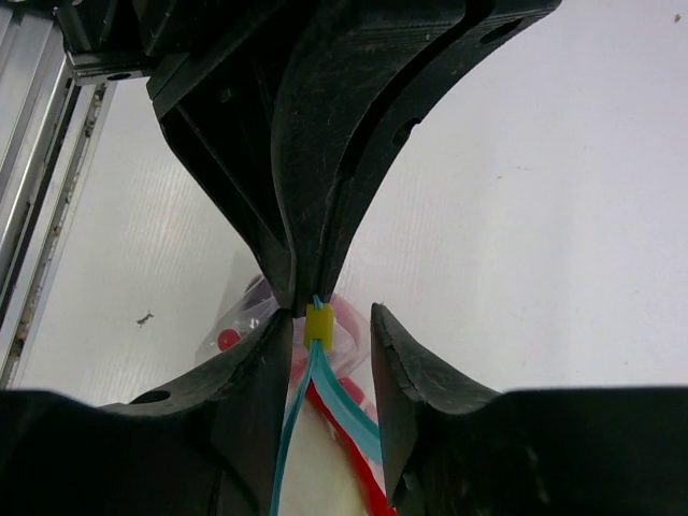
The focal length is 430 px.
Could you figure out which of the slider at (x=317, y=325) and the spot at (x=472, y=304) is farther away? Return JSON.

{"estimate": "spot at (x=472, y=304)"}

Give the depth of the white radish at (x=312, y=473) relative to the camera. (Unit: inches) Return JSON.

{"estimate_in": 12}

Estimate depth: the spot at (x=49, y=259). (Unit: inches) Return JSON.

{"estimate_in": 12}

Which of the spot at (x=58, y=40) and the spot at (x=162, y=396) is at the front, depth-wise? Return JSON.

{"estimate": "spot at (x=162, y=396)"}

Which one is more in the foreground, the spot at (x=557, y=204) or the spot at (x=110, y=25)? Return JSON.

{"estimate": "spot at (x=110, y=25)"}

Need depth of the spot at (x=160, y=297) from the camera. (Unit: inches) Return JSON.

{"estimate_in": 13}

Give an estimate of the distance between the slider at (x=317, y=325) and the white radish at (x=312, y=473). (Unit: inches) Return JSON.

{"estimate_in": 8}

